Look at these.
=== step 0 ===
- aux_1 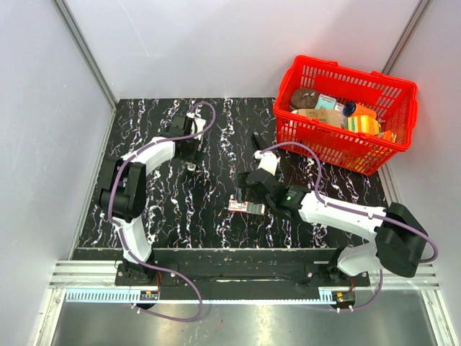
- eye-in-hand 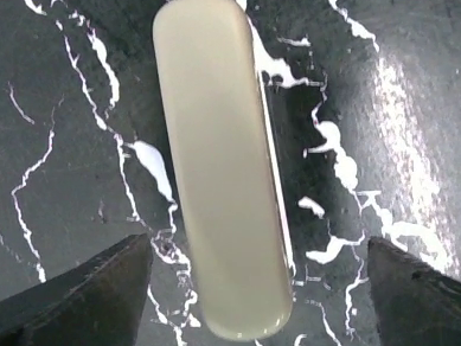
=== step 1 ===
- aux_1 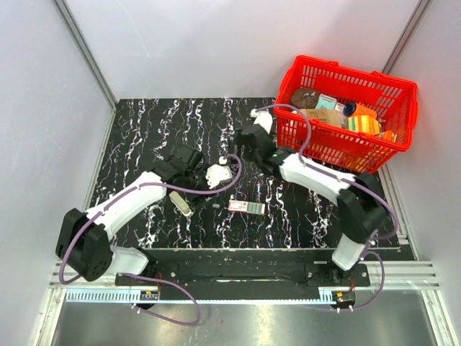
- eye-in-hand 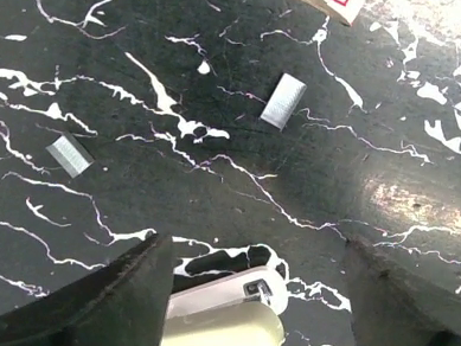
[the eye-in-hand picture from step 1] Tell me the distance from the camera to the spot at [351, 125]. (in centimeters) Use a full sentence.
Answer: Along the camera's viewing axis, the spot at [351, 125] is 22.7 centimeters out.
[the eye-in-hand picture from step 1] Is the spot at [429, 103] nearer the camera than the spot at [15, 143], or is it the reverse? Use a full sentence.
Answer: Depth-wise, of the spot at [429, 103] and the spot at [15, 143], the nearer is the spot at [429, 103].
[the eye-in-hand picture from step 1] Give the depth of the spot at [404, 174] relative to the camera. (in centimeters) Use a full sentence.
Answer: The spot at [404, 174] has a depth from the camera of 23.1 centimeters.
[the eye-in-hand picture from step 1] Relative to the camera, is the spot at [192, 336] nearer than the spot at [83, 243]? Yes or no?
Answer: yes
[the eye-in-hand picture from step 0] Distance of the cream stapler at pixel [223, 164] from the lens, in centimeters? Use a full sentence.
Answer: From the lens, the cream stapler at pixel [223, 164] is about 13.4 centimeters away.
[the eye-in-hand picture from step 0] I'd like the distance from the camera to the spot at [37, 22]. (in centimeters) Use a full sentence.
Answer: The camera is separated from the spot at [37, 22] by 17.4 centimeters.
